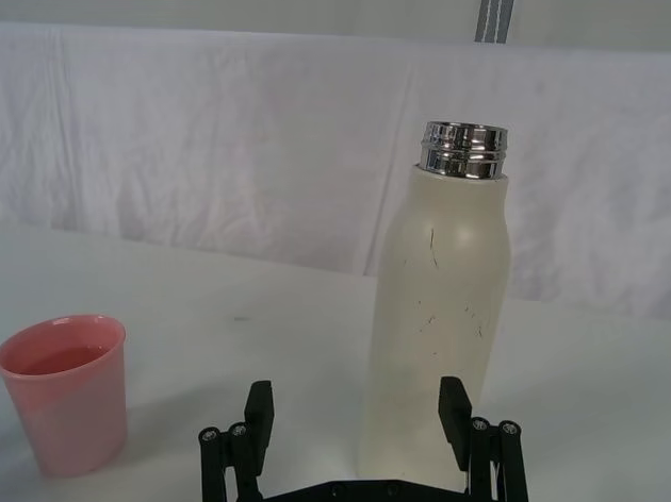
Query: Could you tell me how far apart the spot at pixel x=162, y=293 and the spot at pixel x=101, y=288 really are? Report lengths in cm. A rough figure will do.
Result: 7 cm
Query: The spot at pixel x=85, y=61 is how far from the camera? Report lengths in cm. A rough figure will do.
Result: 65 cm
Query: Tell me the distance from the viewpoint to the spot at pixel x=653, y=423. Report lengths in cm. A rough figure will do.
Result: 34 cm
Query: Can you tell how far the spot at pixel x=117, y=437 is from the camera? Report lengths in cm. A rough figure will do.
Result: 28 cm
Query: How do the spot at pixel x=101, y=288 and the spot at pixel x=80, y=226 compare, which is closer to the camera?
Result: The spot at pixel x=101, y=288
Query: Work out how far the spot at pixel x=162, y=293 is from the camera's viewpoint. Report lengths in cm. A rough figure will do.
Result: 50 cm
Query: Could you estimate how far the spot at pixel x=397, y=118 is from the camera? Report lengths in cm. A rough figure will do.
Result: 57 cm
